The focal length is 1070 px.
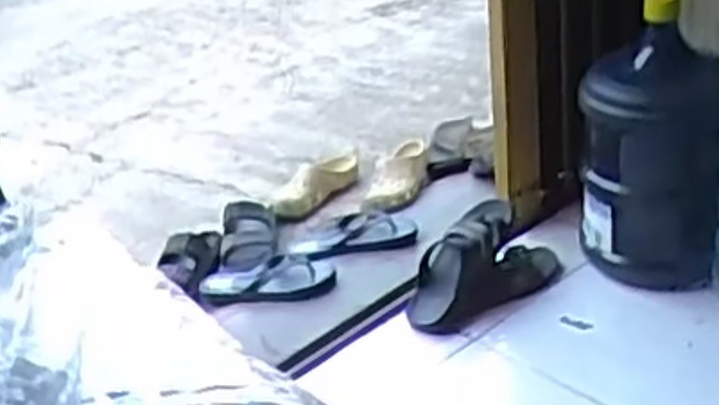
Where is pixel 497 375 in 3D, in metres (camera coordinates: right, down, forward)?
(0.225, 0.282, 1.751)

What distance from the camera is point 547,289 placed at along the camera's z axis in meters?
1.892

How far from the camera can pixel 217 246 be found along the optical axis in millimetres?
2204

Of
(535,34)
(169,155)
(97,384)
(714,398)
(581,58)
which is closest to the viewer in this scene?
(97,384)

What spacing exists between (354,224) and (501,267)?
0.385 metres

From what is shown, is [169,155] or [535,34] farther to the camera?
[169,155]

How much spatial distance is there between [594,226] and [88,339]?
49.37 inches

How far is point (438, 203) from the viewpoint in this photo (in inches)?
87.80

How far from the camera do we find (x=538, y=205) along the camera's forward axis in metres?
2.167

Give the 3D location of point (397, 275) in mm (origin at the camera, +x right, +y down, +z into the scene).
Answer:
(72, 138, 2044)

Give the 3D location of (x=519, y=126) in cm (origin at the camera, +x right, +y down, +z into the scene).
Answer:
(29.3, -14.0, 197.1)

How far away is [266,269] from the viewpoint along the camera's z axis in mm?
2081

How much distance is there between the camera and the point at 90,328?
844mm

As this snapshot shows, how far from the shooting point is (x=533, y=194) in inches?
84.02

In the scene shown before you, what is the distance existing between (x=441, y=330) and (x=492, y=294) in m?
0.117

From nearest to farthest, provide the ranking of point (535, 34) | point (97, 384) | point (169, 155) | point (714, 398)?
point (97, 384), point (714, 398), point (535, 34), point (169, 155)

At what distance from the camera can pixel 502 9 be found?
178.6 centimetres

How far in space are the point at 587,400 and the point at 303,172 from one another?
3.320 feet

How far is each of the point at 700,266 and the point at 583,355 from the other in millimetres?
288

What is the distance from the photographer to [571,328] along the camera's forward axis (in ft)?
5.925

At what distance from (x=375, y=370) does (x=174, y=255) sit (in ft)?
1.739

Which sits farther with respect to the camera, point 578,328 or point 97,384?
point 578,328

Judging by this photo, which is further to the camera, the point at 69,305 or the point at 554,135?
the point at 554,135
